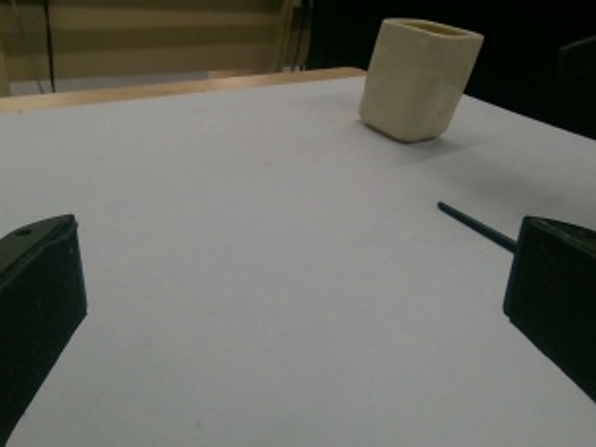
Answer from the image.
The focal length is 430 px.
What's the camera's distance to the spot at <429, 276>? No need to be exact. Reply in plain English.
Somewhere near 28 cm.

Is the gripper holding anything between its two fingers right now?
No, nothing is held.

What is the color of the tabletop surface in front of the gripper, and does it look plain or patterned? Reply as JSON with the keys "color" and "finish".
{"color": "white", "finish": "plain"}

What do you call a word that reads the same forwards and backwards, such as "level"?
A palindrome

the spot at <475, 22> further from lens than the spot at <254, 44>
No.

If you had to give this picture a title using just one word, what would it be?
Tabletop

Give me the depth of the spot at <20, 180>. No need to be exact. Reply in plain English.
Maybe 28 cm.

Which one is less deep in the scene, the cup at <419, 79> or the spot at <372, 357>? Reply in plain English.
The spot at <372, 357>, by the look of it.

